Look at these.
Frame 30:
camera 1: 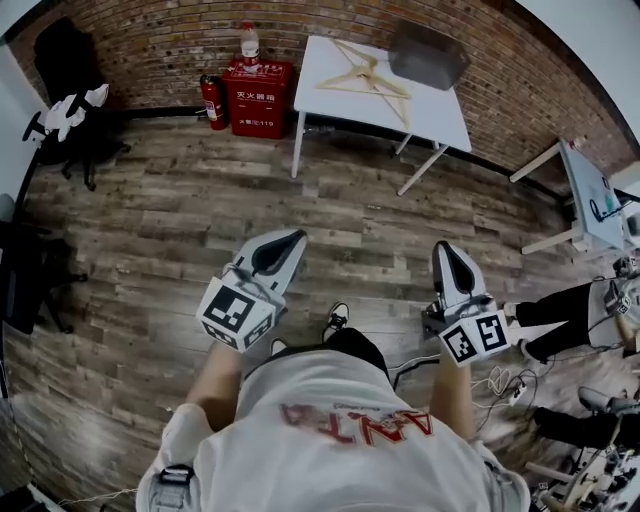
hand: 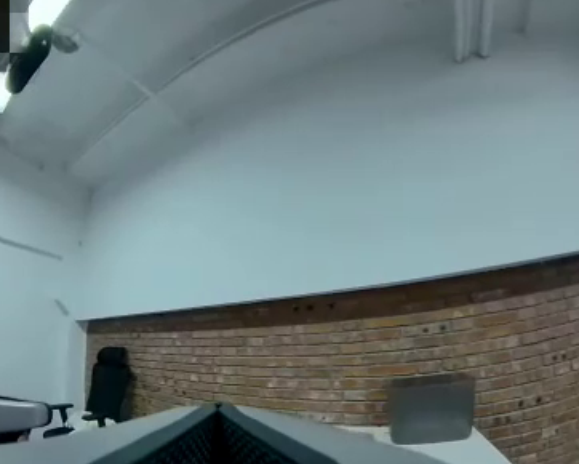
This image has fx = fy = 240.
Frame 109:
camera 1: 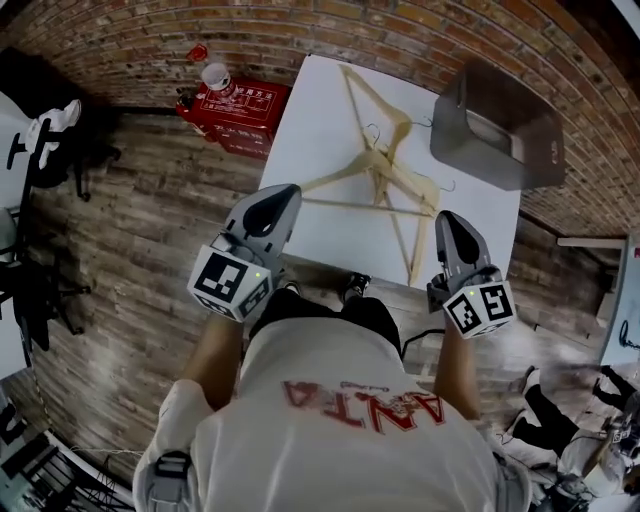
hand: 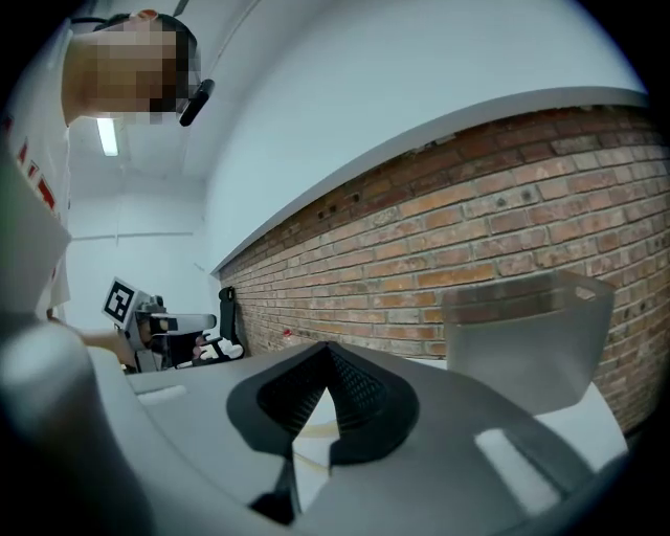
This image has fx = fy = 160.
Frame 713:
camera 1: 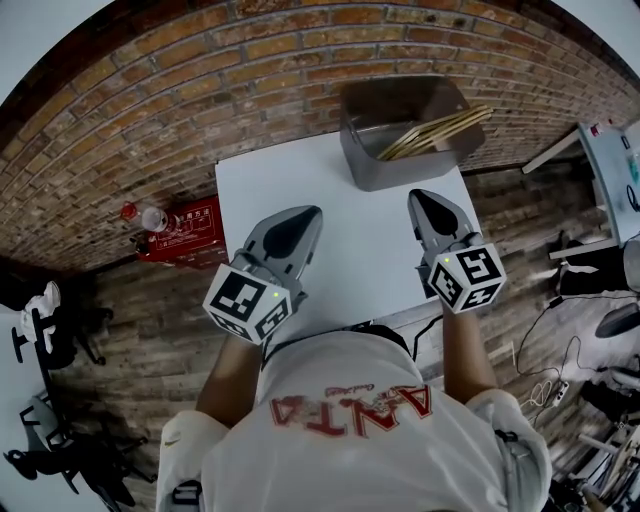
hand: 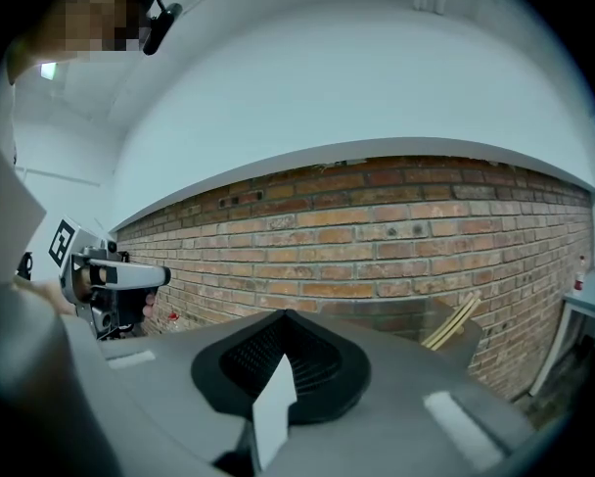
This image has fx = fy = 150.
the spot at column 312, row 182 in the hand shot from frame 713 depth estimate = 1.6 ft
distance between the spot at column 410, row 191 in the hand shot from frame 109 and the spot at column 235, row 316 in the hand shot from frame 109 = 6.1 ft
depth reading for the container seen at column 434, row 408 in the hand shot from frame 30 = 2.5 ft
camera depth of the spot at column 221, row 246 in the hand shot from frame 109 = 4.7 ft
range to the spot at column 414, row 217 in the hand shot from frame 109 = 1.5 ft
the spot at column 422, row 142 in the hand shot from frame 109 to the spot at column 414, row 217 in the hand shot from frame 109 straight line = 0.8 ft
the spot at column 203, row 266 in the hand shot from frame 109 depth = 7.1 ft
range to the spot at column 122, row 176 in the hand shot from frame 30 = 7.6 ft
